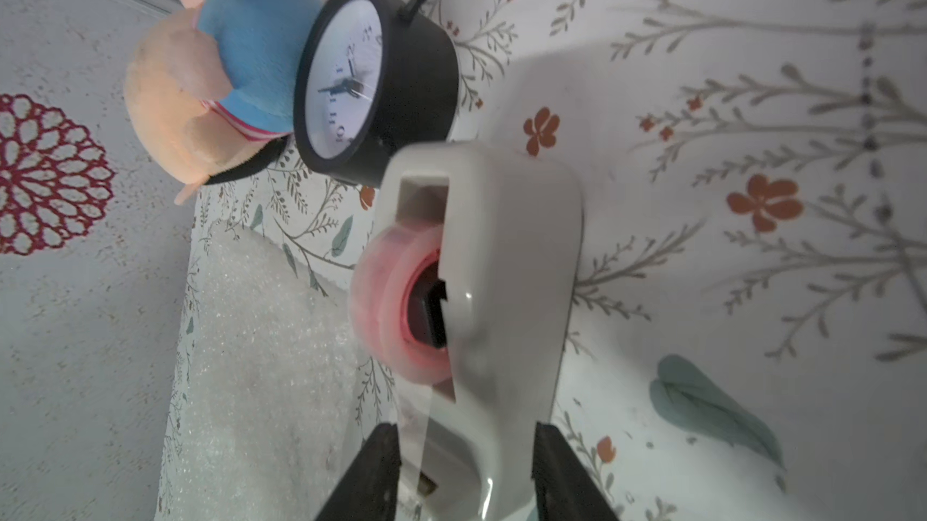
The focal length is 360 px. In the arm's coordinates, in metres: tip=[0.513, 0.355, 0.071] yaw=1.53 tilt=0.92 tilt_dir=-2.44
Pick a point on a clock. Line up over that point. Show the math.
Clock: pixel (356, 87)
Spot straight below the gripper: (512, 428)
Error right in the image ≈ -0.085 m
Error up in the image ≈ 0.134 m
Image right, in the arm's axes = (cos(yaw), sin(yaw)) = (cos(1.53), sin(1.53)) = (0.041, 0.999)
Image up, in the arm's axes = (-sin(yaw), cos(yaw)) = (-0.999, 0.041)
Move = error right × image right + error up × image up = -0.085 × (0.041, 0.999) + 0.134 × (-0.999, 0.041) = (-0.137, -0.079) m
Target = tip + move = (0.513, 0.355) + (-0.137, -0.079) = (0.376, 0.276) m
Distance to move = √((-0.137)² + (-0.079)²) = 0.158 m
Lined up already (within 0.02 m)? 0.158 ≥ 0.02, so no
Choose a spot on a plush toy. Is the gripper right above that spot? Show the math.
Plush toy: pixel (214, 76)
Spot straight below the gripper: (512, 428)
Error right in the image ≈ -0.136 m
Error up in the image ≈ 0.139 m
Image right, in the arm's axes = (cos(yaw), sin(yaw)) = (cos(1.53), sin(1.53)) = (0.041, 0.999)
Image up, in the arm's axes = (-sin(yaw), cos(yaw)) = (-0.999, 0.041)
Move = error right × image right + error up × image up = -0.136 × (0.041, 0.999) + 0.139 × (-0.999, 0.041) = (-0.144, -0.130) m
Target = tip + move = (0.513, 0.355) + (-0.144, -0.130) = (0.369, 0.225) m
Distance to move = √((-0.144)² + (-0.130)²) = 0.194 m
Lined up (within 0.02 m)? 0.194 ≥ 0.02, so no
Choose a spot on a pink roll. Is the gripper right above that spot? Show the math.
Pink roll: pixel (395, 311)
Spot straight below the gripper: (512, 428)
Error right in the image ≈ -0.015 m
Error up in the image ≈ 0.032 m
Image right, in the arm's axes = (cos(yaw), sin(yaw)) = (cos(1.53), sin(1.53)) = (0.041, 0.999)
Image up, in the arm's axes = (-sin(yaw), cos(yaw)) = (-0.999, 0.041)
Move = error right × image right + error up × image up = -0.015 × (0.041, 0.999) + 0.032 × (-0.999, 0.041) = (-0.033, -0.014) m
Target = tip + move = (0.513, 0.355) + (-0.033, -0.014) = (0.480, 0.341) m
Distance to move = √((-0.033)² + (-0.014)²) = 0.036 m
Lined up (within 0.02 m)? 0.036 ≥ 0.02, so no
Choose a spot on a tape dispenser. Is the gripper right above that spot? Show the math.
Tape dispenser: pixel (512, 271)
Spot straight below the gripper: (512, 428)
Error right in the image ≈ 0.007 m
Error up in the image ≈ 0.043 m
Image right, in the arm's axes = (cos(yaw), sin(yaw)) = (cos(1.53), sin(1.53)) = (0.041, 0.999)
Image up, in the arm's axes = (-sin(yaw), cos(yaw)) = (-0.999, 0.041)
Move = error right × image right + error up × image up = 0.007 × (0.041, 0.999) + 0.043 × (-0.999, 0.041) = (-0.043, 0.009) m
Target = tip + move = (0.513, 0.355) + (-0.043, 0.009) = (0.470, 0.364) m
Distance to move = √((-0.043)² + 0.009²) = 0.044 m
Lined up (within 0.02 m)? 0.044 ≥ 0.02, so no
